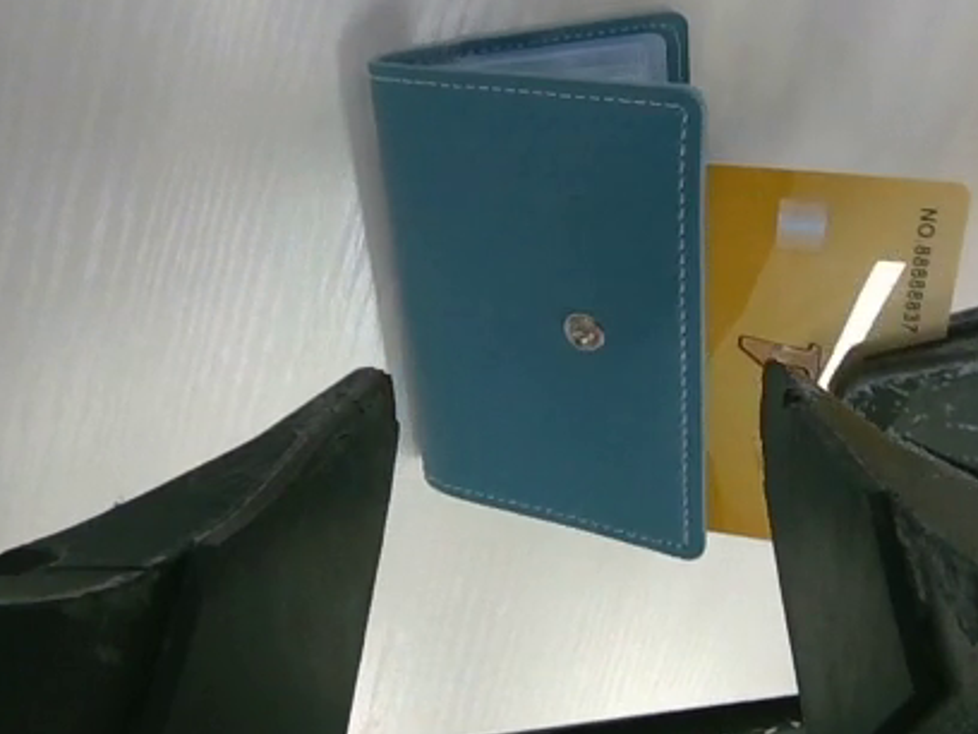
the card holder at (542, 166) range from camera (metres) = 0.179
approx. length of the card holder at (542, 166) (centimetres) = 11.4
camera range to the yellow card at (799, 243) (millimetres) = 169
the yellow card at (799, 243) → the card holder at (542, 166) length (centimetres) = 5.0
